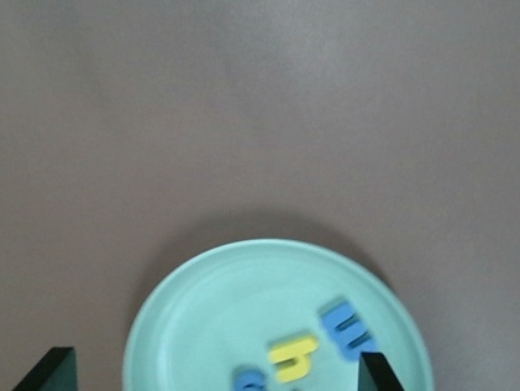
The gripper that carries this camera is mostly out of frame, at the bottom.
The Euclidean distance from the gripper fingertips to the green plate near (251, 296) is 0.163 metres.
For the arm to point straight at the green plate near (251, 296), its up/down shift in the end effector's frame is 0.022 metres down.
